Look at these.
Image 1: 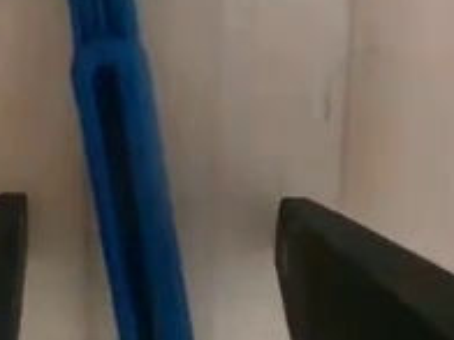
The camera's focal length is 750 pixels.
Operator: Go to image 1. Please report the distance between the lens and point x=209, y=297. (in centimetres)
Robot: 12
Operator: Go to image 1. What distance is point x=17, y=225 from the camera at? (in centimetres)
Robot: 9
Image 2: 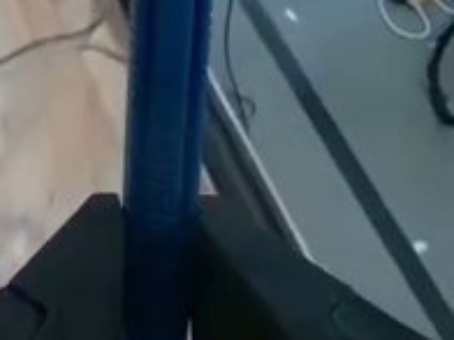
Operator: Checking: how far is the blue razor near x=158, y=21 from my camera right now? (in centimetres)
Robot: 9
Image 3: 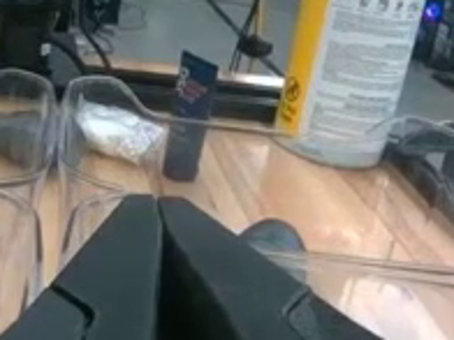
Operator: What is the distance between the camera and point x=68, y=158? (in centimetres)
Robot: 56
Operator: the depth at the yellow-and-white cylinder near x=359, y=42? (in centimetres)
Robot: 68
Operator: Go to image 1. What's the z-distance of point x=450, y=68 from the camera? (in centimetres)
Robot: 12
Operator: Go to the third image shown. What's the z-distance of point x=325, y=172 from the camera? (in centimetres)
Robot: 71
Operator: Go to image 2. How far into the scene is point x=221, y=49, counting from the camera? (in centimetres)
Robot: 190
